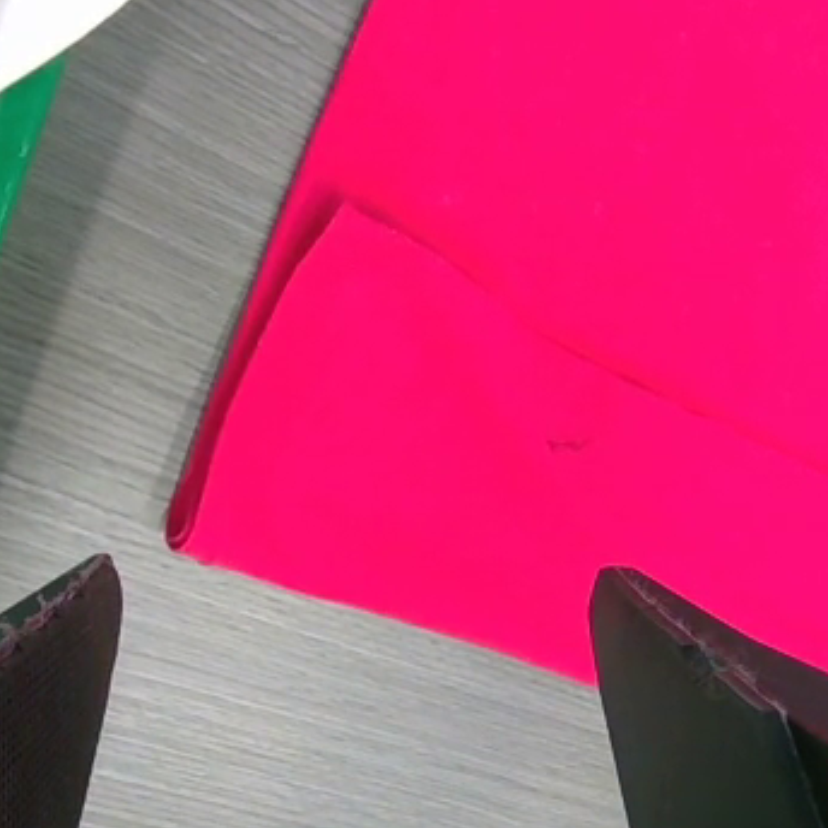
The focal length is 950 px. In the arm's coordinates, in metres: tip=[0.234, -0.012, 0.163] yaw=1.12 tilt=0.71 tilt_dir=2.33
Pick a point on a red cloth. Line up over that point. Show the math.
Red cloth: at (711, 256)
Spot straight below the gripper: (221, 415)
Error right in the picture ≈ 0.170 m
Error up in the picture ≈ 0.049 m
Picture right, in the arm's axes = (cos(yaw), sin(yaw)) = (cos(1.12), sin(1.12)) = (0.436, 0.900)
Picture up, in the arm's axes = (-sin(yaw), cos(yaw)) = (-0.900, 0.436)
Move = error right × picture right + error up × picture up = 0.170 × (0.436, 0.900) + 0.049 × (-0.900, 0.436) = (0.030, 0.174) m
Target = tip + move = (0.234, -0.012) + (0.030, 0.174) = (0.264, 0.162) m
Length of the move = √(0.030² + 0.174²) = 0.177 m
Lined up to begin with (within 0.02 m)? 0.177 ≥ 0.02, so no
